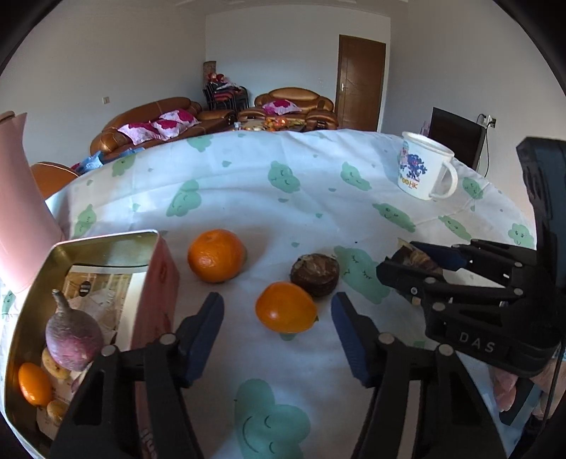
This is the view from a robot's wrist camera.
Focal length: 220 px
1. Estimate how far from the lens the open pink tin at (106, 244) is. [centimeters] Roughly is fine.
15 centimeters
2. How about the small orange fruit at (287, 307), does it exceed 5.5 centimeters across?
No
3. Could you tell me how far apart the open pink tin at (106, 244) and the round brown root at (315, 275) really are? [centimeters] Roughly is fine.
19 centimeters
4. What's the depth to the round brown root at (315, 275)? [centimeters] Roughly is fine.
16 centimeters
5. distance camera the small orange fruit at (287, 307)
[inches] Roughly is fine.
5 inches
